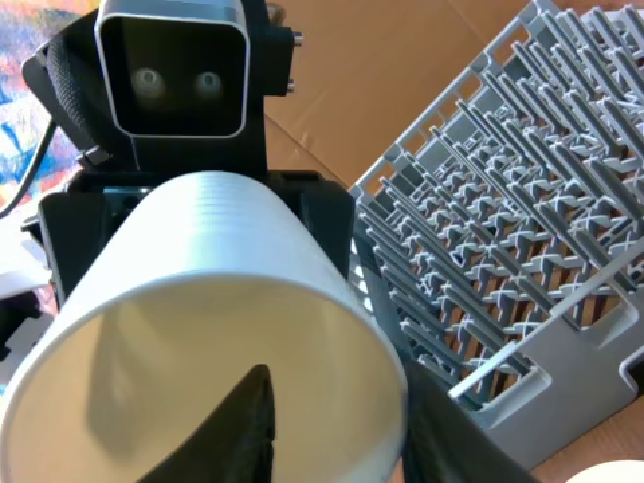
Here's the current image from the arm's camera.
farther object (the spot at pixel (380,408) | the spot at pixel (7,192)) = spot at pixel (7,192)
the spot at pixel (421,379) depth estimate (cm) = 8.2
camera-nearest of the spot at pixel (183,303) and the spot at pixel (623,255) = spot at pixel (183,303)
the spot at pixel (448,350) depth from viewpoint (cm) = 43.7
